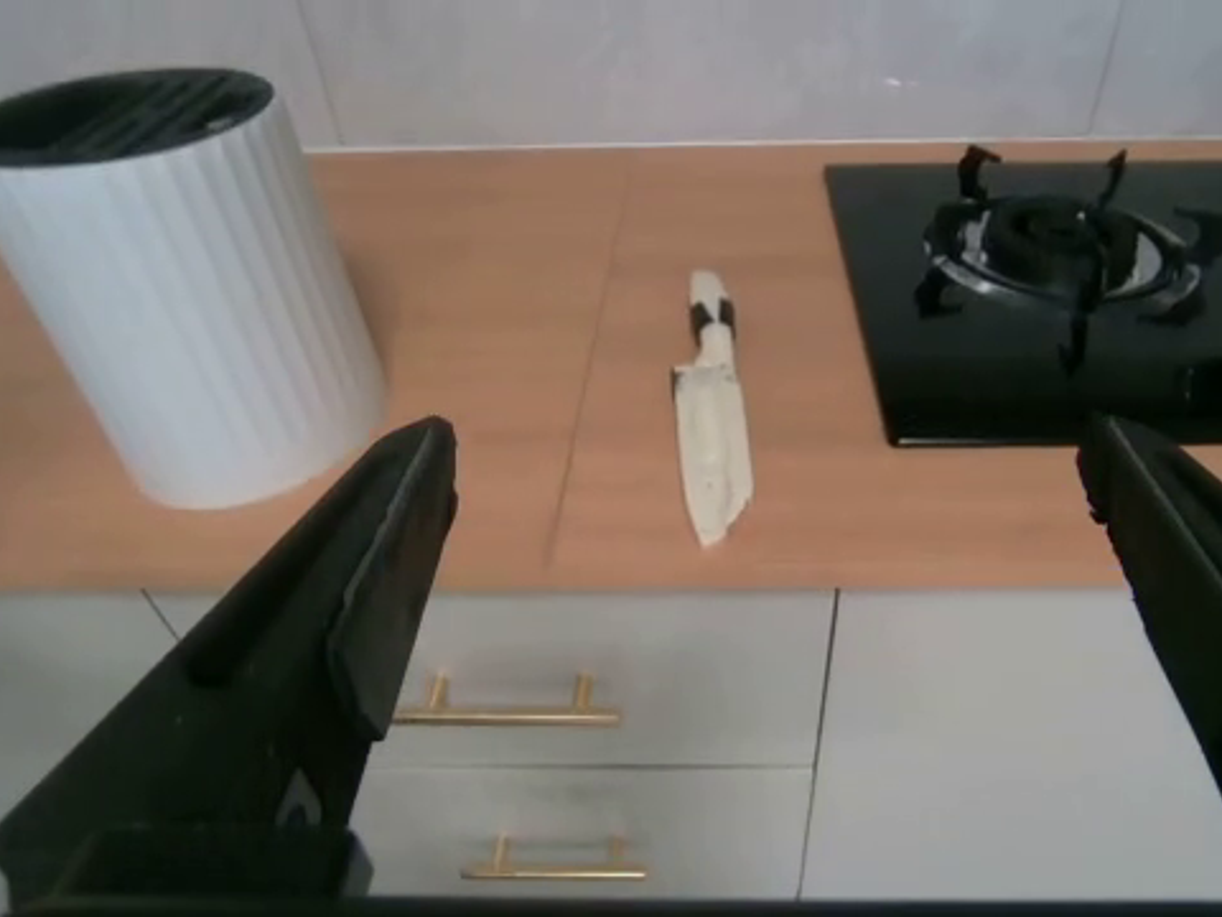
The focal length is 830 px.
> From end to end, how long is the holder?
239 mm.
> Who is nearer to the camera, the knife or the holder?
The holder.
